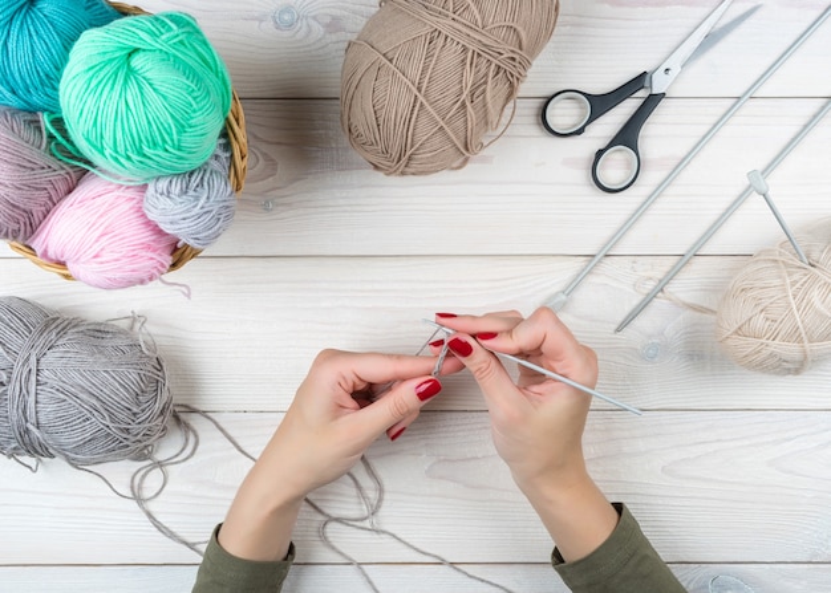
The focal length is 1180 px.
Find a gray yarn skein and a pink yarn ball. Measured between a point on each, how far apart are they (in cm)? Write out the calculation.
Gray yarn skein: pixel (195, 200), depth ~ 89.7 cm
Pink yarn ball: pixel (105, 236), depth ~ 90.9 cm
Offset across the image ~ 7.7 cm
Depth offset = 90.9 - 89.7 = 1.2 cm
Distance = sqrt(offset across the image**2 + depth offset**2) = sqrt(7.7**2 + 1.2**2) = 7.8 cm
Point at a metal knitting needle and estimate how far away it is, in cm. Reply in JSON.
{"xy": [550, 373], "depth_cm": 96.7}
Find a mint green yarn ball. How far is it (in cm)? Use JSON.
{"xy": [145, 96], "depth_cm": 85.0}
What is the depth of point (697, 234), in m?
1.090
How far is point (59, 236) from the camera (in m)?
0.910
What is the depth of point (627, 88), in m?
1.059
